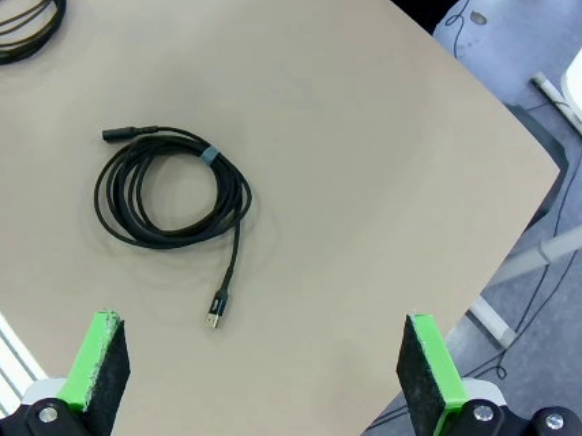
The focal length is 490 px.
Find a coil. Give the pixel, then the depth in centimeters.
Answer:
[12,15], 50.0 centimeters

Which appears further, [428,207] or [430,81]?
[430,81]

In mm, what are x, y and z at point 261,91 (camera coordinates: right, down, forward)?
(-32, -138, 529)

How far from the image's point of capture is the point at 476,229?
532 mm

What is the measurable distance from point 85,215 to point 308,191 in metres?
0.225

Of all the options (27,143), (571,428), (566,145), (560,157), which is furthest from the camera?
(566,145)

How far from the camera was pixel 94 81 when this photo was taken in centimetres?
49.4

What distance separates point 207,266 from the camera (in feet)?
1.508

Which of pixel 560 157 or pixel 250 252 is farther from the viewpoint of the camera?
pixel 560 157

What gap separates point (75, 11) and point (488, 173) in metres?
0.534

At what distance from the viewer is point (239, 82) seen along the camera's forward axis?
0.528 m

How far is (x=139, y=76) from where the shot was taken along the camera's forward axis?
0.506 m

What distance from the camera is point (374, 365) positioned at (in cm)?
46.1

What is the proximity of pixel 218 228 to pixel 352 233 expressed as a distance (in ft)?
0.446

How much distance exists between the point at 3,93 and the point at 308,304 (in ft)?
1.311

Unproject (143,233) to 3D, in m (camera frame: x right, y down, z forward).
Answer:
(-0.135, 0.015, 0.442)

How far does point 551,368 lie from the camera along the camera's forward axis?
1.472 metres

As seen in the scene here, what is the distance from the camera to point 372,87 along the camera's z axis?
56.2 centimetres
